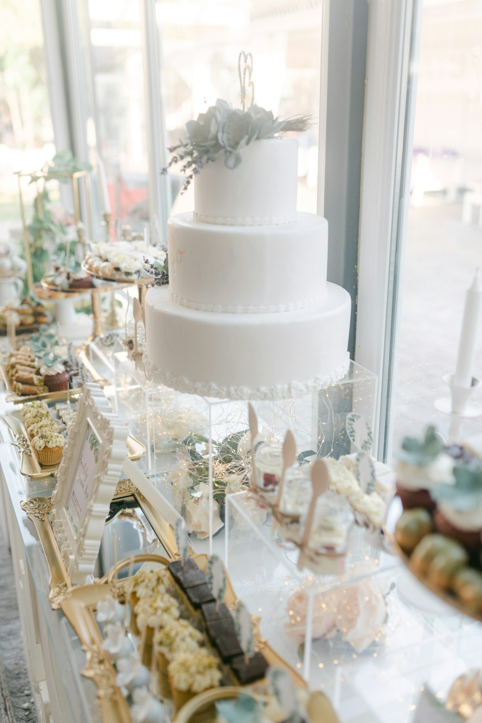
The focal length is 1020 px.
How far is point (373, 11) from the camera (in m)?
1.363
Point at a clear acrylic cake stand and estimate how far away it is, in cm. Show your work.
Position in the image: (272, 424)
Edges: (153, 446), (374, 400)
Apparent size = √((374 - 153)² + (446 - 400)²) = 226 px
True size ≈ 31.5 cm
Depth = focal length × true size / apparent size = 1020 × 31.5 / 226 = 142.2 cm
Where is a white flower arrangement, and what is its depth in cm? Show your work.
Position in the image: (227, 136)
Edges: (162, 169), (305, 116)
Apparent size = √((305 - 162)² + (169 - 116)²) = 153 px
True size ≈ 17.6 cm
Depth = focal length × true size / apparent size = 1020 × 17.6 / 153 = 117.3 cm
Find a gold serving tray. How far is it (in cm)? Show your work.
Position in the image: (31, 456)
Edges: (12, 443), (140, 456)
Apparent size = √((140 - 12)² + (456 - 443)²) = 129 px
True size ≈ 20.4 cm
Depth = focal length × true size / apparent size = 1020 × 20.4 / 129 = 161.3 cm
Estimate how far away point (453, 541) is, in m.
0.916
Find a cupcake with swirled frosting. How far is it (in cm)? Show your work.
Position in the image: (193, 675)
Edges: (172, 695), (213, 656)
Apparent size = √((213 - 172)² + (695 - 656)²) = 57 px
True size ≈ 5.9 cm
Depth = focal length × true size / apparent size = 1020 × 5.9 / 57 = 105.6 cm
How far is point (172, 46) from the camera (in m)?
2.212
